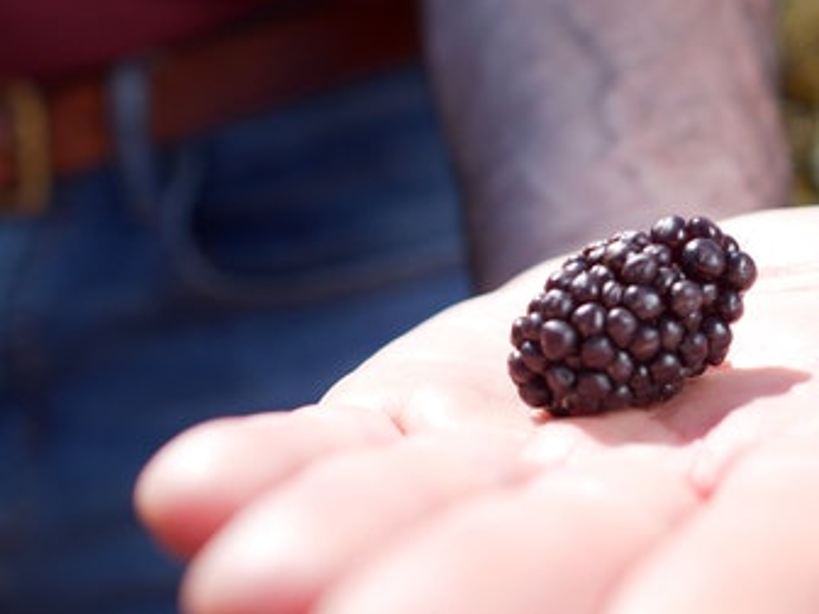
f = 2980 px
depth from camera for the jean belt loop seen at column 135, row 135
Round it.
Looks like 1.00m.
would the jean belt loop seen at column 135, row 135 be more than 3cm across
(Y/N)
N.
